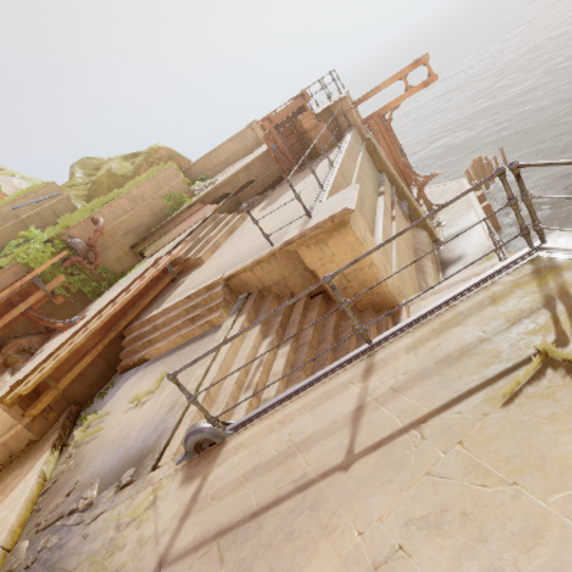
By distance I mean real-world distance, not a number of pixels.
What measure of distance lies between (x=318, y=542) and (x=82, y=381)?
835 cm

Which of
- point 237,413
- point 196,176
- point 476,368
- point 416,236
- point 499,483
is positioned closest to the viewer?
point 499,483

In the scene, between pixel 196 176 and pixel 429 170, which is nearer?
pixel 196 176

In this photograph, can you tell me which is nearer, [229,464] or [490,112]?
[229,464]

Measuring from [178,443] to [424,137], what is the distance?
166ft

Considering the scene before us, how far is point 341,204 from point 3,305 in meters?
9.07

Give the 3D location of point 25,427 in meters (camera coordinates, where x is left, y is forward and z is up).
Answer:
(4.86, 9.12, -2.72)

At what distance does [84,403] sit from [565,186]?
23.4 metres

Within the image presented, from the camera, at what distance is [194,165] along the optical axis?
2236 centimetres

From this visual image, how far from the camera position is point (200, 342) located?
9137 mm

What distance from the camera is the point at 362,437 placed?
394cm

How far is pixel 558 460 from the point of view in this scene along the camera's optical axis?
2636mm

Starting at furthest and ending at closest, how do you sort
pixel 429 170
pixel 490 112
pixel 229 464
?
pixel 490 112
pixel 429 170
pixel 229 464

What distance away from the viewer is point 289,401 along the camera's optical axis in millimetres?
5199

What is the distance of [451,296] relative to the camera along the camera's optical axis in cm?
489

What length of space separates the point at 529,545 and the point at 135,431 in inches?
245

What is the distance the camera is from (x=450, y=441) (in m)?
3.29

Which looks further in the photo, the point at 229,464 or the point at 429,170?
the point at 429,170

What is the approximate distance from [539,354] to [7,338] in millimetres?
12425

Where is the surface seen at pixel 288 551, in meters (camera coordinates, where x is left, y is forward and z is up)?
(-0.02, 3.38, -2.04)

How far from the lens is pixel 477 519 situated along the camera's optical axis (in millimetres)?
2644

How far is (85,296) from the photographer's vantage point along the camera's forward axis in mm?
13975

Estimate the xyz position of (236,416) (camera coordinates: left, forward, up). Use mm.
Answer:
(698, 6727, -1931)
